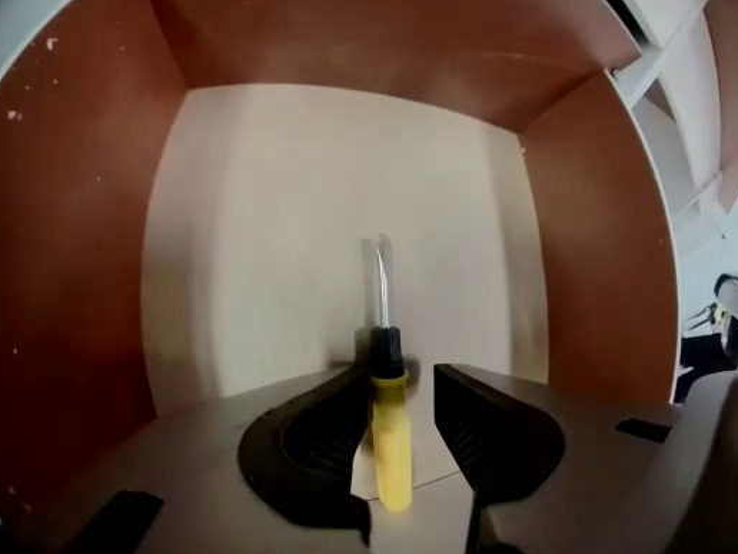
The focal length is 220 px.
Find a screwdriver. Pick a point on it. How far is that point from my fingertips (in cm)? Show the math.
Where the fingertips would meet: at (411, 361), depth ≈ 11.0 cm
Screwdriver: at (392, 434), depth ≈ 9.5 cm
Ahead = object depth − fingertip depth = 9.5 − 11.0 = -1.5 cm
Right of the fingertips ≈ -1.0 cm
Down from the fingertips ≈ 3.6 cm
Total distance = √(ahead² + right² + down²) = √((-1.5)² + (-1.0)² + 3.6²) = 4.0 cm
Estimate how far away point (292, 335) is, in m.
0.10
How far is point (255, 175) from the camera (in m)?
0.11
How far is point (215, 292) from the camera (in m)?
0.09
